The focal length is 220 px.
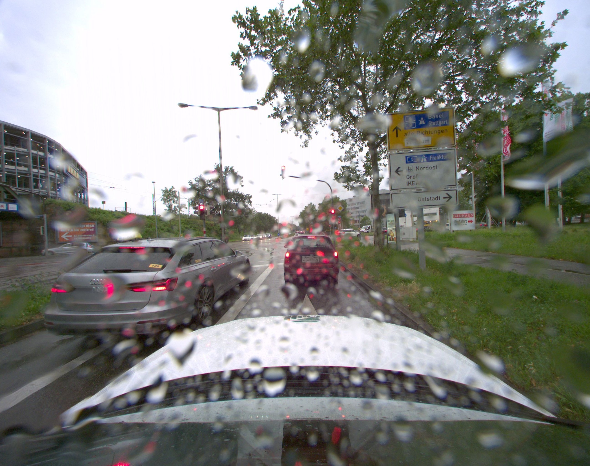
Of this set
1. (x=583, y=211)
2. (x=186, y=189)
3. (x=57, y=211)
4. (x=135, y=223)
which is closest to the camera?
(x=583, y=211)

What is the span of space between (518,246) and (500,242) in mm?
1729

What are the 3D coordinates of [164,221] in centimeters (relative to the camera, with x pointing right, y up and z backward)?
(-2991, 221, -4907)

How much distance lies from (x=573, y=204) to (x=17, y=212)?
46.6m

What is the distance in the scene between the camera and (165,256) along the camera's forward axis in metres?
3.17

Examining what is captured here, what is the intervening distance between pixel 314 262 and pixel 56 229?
3834 cm

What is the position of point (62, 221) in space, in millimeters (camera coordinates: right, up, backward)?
(-30763, 1329, -28743)

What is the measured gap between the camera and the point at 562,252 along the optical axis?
8.88 metres

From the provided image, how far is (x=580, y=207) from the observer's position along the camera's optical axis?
8139mm

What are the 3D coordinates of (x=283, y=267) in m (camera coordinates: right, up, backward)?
(-0.43, -1.02, -6.27)

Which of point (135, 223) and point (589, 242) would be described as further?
point (135, 223)

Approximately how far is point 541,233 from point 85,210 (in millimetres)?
50012

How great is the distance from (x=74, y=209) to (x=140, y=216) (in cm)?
1356

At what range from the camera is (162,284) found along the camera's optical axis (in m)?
2.96

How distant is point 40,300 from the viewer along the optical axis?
4.44m

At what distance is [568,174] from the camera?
25.6 ft

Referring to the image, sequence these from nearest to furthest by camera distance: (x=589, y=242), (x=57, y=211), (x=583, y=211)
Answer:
(x=583, y=211) → (x=589, y=242) → (x=57, y=211)

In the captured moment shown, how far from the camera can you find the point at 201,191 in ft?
203

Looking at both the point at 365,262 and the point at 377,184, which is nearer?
the point at 377,184

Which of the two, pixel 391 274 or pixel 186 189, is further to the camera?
pixel 186 189

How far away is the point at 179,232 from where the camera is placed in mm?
40877

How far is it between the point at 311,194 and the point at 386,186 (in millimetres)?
10148

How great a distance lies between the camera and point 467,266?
6806 mm
